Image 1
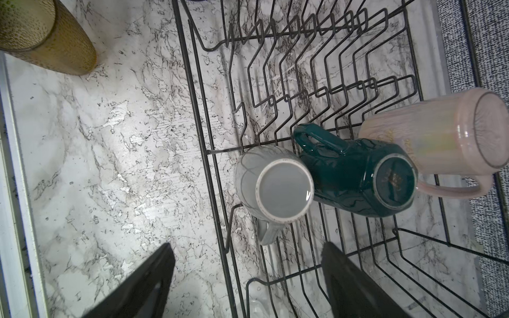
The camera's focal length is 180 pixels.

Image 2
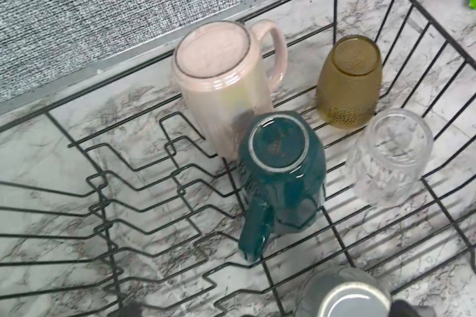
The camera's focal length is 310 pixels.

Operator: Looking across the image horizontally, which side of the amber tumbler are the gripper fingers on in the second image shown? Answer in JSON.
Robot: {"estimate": "left"}
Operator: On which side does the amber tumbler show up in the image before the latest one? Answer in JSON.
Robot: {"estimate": "left"}
